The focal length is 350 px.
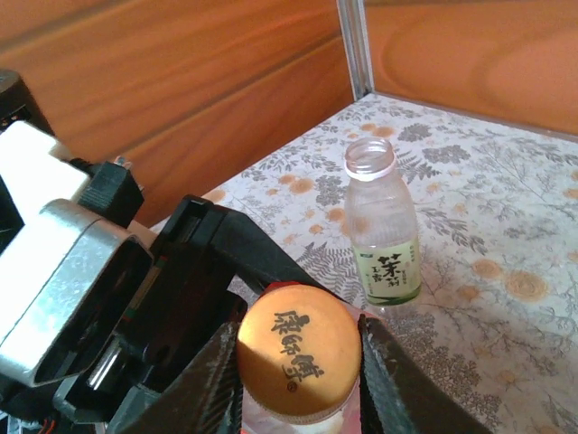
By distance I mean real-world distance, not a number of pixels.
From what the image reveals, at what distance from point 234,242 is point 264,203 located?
46.0 centimetres

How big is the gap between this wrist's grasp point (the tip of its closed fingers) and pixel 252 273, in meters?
0.056

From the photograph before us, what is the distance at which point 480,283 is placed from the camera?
1.252 ft

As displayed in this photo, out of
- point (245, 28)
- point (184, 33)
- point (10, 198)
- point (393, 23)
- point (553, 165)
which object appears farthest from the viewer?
point (393, 23)

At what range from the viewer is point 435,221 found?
466 mm

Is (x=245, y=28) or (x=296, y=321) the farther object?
(x=245, y=28)

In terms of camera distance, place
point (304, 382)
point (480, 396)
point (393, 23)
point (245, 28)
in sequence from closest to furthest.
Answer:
point (304, 382) < point (480, 396) < point (245, 28) < point (393, 23)

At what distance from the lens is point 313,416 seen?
0.076m

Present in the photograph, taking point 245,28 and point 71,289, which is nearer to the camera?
point 71,289

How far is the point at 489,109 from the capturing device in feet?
2.082

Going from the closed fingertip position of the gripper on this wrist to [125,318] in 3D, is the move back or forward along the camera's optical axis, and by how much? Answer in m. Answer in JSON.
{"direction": "forward", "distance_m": 0.043}

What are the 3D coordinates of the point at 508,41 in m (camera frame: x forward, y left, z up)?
(0.547, -0.344, 0.282)

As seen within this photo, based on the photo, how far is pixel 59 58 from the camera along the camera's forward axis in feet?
1.717

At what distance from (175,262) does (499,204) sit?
0.448 metres

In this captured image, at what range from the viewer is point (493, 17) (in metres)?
0.546

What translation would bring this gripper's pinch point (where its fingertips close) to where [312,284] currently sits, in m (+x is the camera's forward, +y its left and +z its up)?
(0.047, -0.007, 0.006)

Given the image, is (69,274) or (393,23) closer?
(69,274)

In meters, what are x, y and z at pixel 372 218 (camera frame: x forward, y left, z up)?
(0.292, -0.068, 0.002)

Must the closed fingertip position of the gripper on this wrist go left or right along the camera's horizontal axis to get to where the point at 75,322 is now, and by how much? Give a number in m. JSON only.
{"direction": "left", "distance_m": 0.054}

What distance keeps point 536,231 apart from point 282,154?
1.499 feet

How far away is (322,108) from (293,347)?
821 millimetres

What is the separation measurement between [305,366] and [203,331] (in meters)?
0.108

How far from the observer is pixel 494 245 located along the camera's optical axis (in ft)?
1.351

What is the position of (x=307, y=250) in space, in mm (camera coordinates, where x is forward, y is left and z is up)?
(494, -24, -41)

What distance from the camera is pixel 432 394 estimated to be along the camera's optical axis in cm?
5.7

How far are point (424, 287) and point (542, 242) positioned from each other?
0.472 ft

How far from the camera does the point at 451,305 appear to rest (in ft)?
1.223
